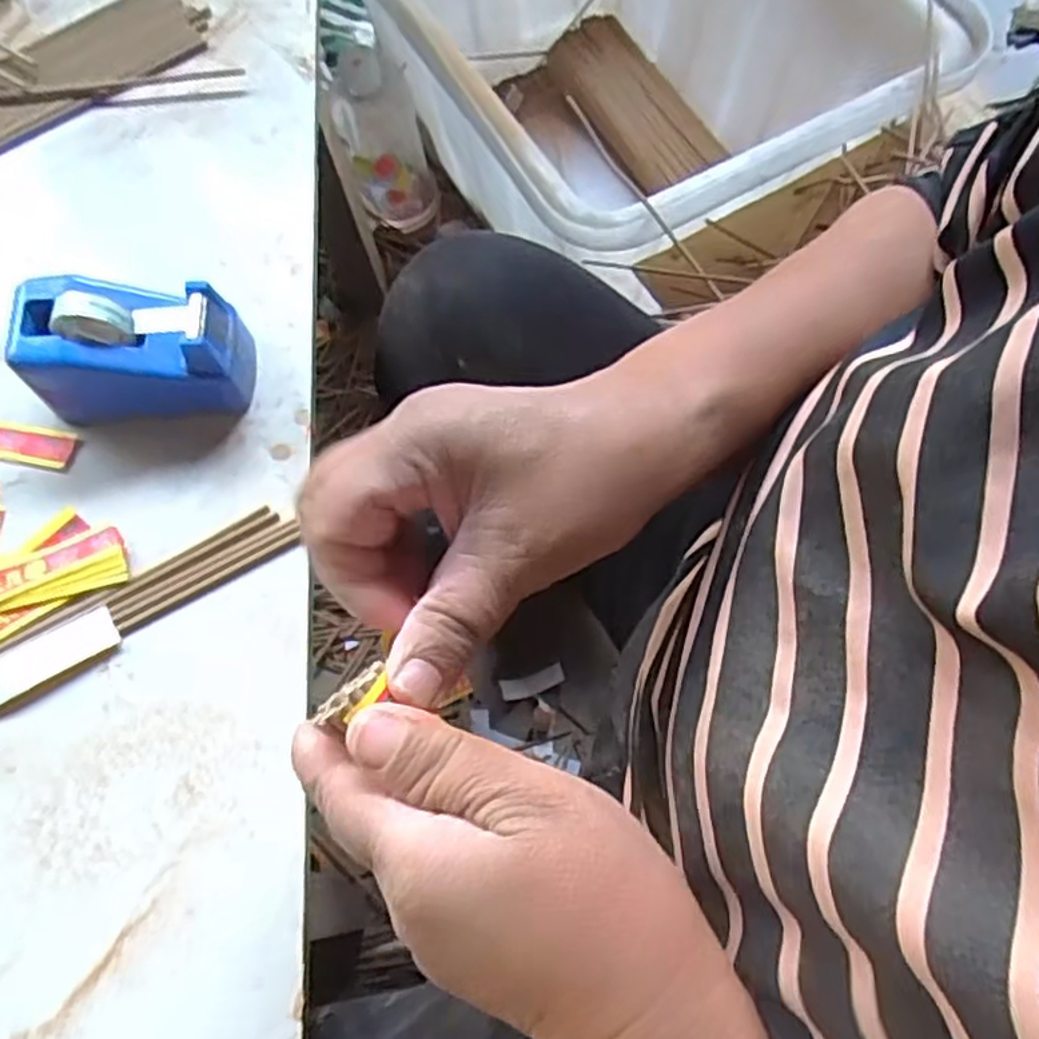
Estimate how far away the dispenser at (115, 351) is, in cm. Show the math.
Edges: (4, 351), (255, 351)
Real size ≈ 12.7 cm
Size in the image = 255 - 4 = 251 px
Focal length ≈ 810 px
Distance from the camera = focal length * real size / size in the image = 810 * 12.7 / 251 = 41.0 cm
